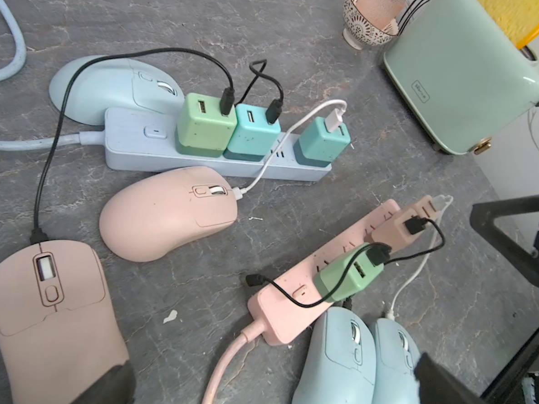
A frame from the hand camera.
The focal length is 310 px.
can u tell if the pink mouse is left or right of gripper left
How far must the end effector move forward until its tips are level with the pink mouse? about 5.8 cm
